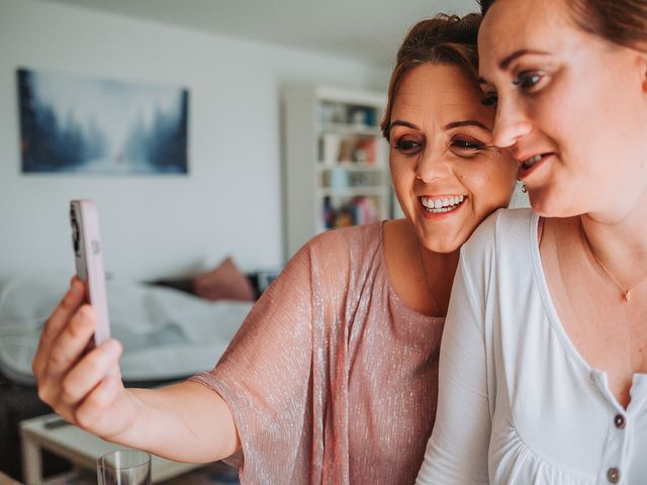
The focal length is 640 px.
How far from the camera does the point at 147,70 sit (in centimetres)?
482

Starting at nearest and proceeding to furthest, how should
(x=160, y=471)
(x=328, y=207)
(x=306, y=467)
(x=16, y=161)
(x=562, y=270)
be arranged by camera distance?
(x=562, y=270) < (x=306, y=467) < (x=160, y=471) < (x=16, y=161) < (x=328, y=207)

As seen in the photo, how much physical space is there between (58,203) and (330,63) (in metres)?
3.10

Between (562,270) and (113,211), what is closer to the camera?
(562,270)

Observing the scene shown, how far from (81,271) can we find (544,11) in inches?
25.3

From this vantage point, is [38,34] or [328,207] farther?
[328,207]

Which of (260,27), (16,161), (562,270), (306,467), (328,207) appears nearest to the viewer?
(562,270)

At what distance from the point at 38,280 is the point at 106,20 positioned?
202 centimetres

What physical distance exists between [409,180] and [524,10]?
0.42 meters

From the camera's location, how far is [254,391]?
1.09 m

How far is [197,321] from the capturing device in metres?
3.87

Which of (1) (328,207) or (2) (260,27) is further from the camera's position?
(1) (328,207)

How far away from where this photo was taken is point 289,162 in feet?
19.1

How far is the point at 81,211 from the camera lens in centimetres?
65

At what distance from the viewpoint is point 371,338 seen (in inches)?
48.9

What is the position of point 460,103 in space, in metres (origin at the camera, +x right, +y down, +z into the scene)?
(0.25, -0.25, 1.14)

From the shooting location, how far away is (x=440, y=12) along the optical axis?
1.30 meters

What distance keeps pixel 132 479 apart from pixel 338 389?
0.42 m

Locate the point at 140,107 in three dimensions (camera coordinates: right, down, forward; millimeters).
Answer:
(-1372, -1009, 4758)

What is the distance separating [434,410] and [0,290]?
10.2 ft

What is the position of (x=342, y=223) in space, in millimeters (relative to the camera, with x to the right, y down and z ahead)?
(180, -180, 6129)

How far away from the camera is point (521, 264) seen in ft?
3.36

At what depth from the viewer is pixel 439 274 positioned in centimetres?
129
